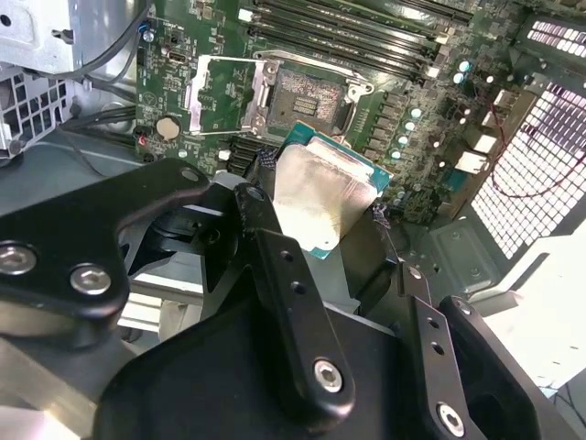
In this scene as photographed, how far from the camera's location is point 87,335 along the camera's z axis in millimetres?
58

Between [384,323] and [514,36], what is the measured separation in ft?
0.931

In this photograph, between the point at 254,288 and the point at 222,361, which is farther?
the point at 254,288

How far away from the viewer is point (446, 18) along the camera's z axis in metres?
0.267

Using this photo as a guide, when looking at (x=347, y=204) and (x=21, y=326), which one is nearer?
(x=21, y=326)

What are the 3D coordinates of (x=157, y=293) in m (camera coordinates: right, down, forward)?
(-0.088, 0.049, 0.237)

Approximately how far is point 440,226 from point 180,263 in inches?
9.87

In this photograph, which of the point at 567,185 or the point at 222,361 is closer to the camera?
the point at 222,361

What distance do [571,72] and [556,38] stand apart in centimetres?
2.5

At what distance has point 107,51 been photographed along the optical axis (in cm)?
24.3

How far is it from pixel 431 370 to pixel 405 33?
0.271 metres

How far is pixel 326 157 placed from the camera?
0.450 ft

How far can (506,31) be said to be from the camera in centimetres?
27.5

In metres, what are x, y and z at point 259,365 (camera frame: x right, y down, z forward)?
(-0.006, 0.027, 0.066)

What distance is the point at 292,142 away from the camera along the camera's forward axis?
13.5 cm

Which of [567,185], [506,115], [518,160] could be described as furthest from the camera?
[506,115]

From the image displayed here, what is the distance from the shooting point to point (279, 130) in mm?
324

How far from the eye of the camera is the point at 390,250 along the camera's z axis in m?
0.128

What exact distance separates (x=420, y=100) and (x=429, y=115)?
0.056ft

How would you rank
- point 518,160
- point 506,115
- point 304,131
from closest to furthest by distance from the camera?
1. point 304,131
2. point 518,160
3. point 506,115

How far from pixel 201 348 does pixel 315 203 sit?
0.305 ft

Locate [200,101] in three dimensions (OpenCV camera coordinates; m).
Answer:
(-0.078, -0.101, 0.313)

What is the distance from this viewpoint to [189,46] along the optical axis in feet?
0.943
